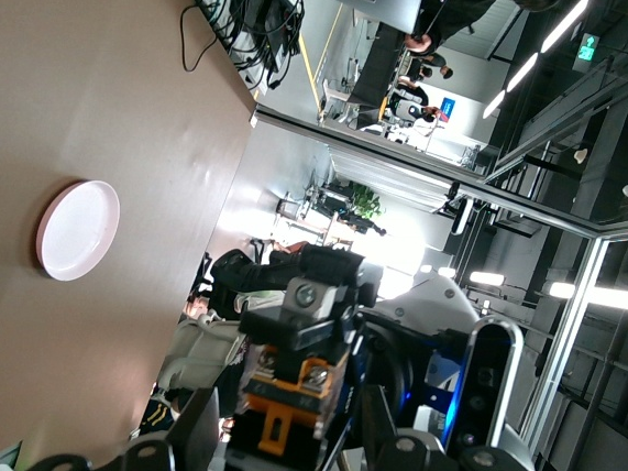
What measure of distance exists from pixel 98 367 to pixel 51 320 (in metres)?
0.284

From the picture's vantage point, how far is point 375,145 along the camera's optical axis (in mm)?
1365

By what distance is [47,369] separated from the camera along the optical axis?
0.835 meters

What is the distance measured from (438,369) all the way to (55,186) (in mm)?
676

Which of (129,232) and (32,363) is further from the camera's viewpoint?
(129,232)

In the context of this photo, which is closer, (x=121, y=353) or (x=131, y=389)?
(x=121, y=353)

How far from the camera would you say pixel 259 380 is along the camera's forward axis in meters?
0.175

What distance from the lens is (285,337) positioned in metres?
0.169

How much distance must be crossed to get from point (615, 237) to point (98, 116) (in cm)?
129.7

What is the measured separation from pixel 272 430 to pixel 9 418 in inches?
33.56

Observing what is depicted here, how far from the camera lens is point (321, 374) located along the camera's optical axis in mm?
173

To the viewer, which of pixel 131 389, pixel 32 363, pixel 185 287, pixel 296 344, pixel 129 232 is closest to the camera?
pixel 296 344

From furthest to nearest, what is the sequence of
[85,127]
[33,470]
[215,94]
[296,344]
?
[215,94], [85,127], [296,344], [33,470]

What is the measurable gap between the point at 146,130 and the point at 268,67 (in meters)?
0.572

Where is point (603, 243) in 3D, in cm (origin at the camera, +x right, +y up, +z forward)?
(85.8, -2.4, 124.4)

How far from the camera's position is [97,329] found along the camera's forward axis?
0.962 meters

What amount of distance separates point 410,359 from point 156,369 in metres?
1.368

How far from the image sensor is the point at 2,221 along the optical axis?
611 millimetres

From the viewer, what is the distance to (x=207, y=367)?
2.218 metres

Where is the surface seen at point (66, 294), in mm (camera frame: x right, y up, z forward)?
(-473, -113, 810)

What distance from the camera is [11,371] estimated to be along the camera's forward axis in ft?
2.413

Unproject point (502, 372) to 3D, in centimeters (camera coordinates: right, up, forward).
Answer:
(9.2, -6.7, 20.4)

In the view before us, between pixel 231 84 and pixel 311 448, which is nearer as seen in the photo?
pixel 311 448
